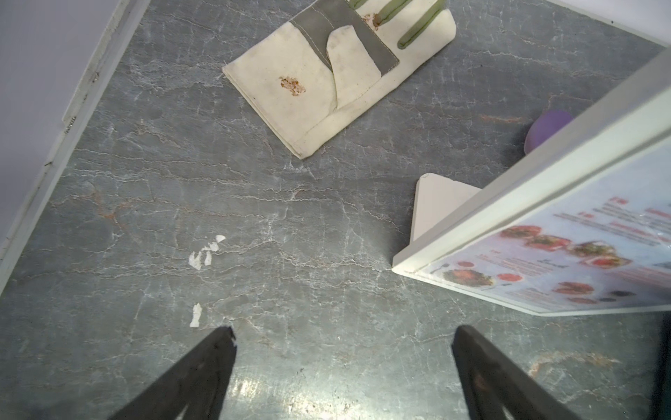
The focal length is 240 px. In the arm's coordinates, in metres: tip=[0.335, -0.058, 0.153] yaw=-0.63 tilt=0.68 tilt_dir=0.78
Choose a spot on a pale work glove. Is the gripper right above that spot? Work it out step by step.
Pale work glove: at (327, 79)
Going straight down, the gripper lands at: (320, 292)
Gap right in the image ~ 0.006 m
Gap up in the image ~ 0.215 m
Image right, in the arm's axes = (cos(yaw), sin(yaw)) = (cos(-0.63), sin(-0.63)) = (0.808, -0.589)
Image up, in the arm's axes = (-sin(yaw), cos(yaw)) = (0.589, 0.808)
Move = gap right * image right + gap up * image up = 0.006 * (0.808, -0.589) + 0.215 * (0.589, 0.808) = (0.131, 0.170) m
Target = tip + move = (0.335, -0.058) + (0.131, 0.170) = (0.466, 0.112) m
Distance to move = sqrt(0.131**2 + 0.170**2) = 0.215 m
Lined up (within 0.02 m)? 0.215 >= 0.02, so no
